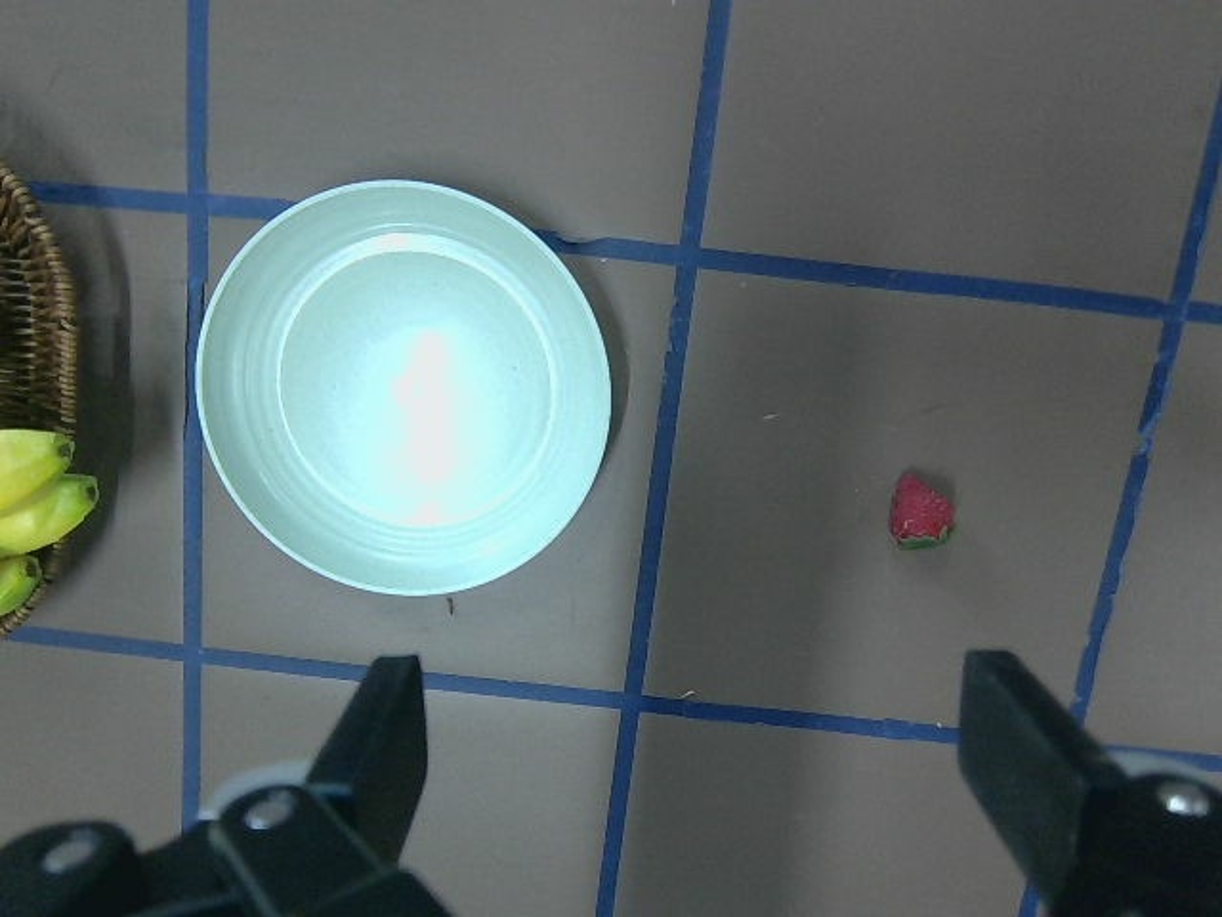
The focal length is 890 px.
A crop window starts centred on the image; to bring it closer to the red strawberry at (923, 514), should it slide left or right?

right

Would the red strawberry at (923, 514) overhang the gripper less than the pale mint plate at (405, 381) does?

yes

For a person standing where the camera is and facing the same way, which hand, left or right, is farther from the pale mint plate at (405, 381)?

right

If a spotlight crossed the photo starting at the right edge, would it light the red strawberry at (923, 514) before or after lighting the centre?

before

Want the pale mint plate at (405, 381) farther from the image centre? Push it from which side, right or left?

right

